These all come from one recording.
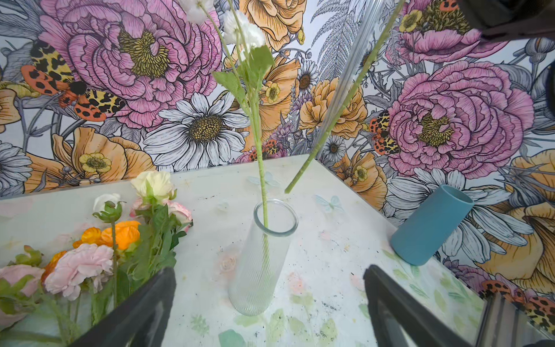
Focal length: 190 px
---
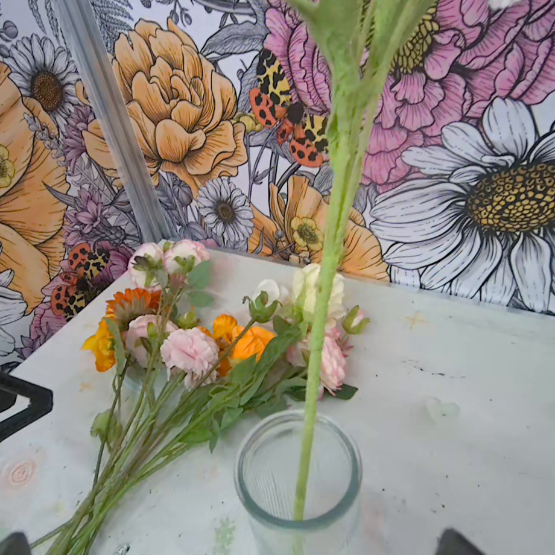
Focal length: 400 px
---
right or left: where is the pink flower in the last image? left
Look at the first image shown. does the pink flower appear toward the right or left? left
